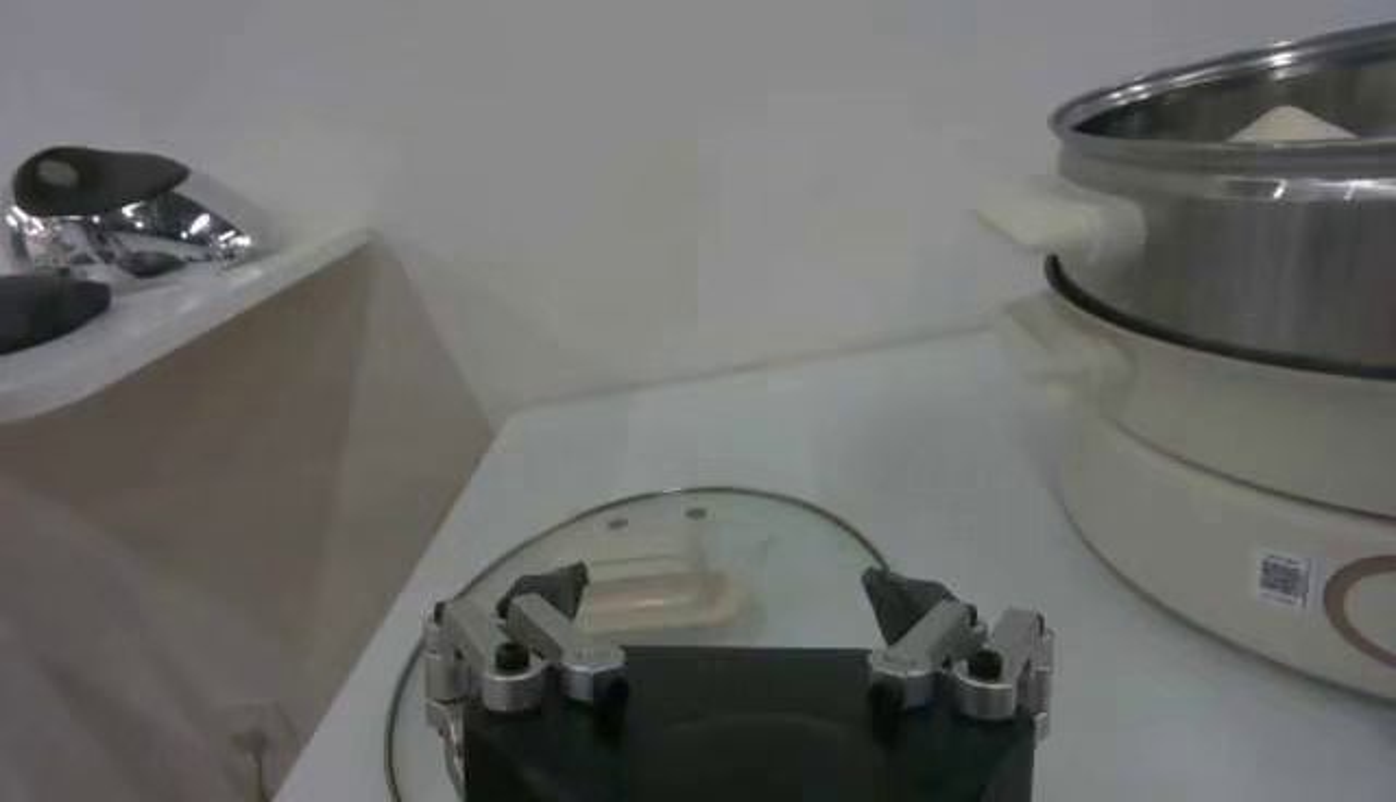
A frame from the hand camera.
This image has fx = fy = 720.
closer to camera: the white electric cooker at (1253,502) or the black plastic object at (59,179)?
white electric cooker
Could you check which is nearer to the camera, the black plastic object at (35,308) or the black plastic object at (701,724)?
black plastic object at (701,724)
